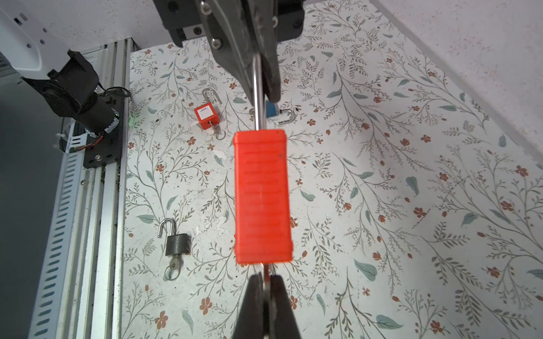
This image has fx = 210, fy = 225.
**Say the depth of point (x=78, y=19). (in millimeters) Answer in a sentence.**
The distance between the lens and point (x=78, y=19) is 553 millimeters.

**Determine whether point (x=417, y=268) or point (x=110, y=100) is closer to the camera. Answer in a sentence.**
Point (x=417, y=268) and point (x=110, y=100) differ in depth, and the closer of them is point (x=417, y=268).

**Who's farther from the camera here, point (x=432, y=191) or point (x=45, y=154)? Answer in a sentence.**
Of point (x=432, y=191) and point (x=45, y=154), the more remote from the camera is point (x=45, y=154).

**What distance is there between point (x=417, y=268) and point (x=74, y=86) (millimeters)? Answer in a sentence.**
A straight line from point (x=417, y=268) to point (x=74, y=86) would be 611 millimeters long.

**Say the depth of point (x=74, y=86). (in millimeters) Answer in a sentence.**
The distance from the camera to point (x=74, y=86) is 357 millimeters.

**Depth to point (x=158, y=293), please. (in millimeters) Answer in a sentence.**
Measured from the camera, point (x=158, y=293) is 314 millimeters away.

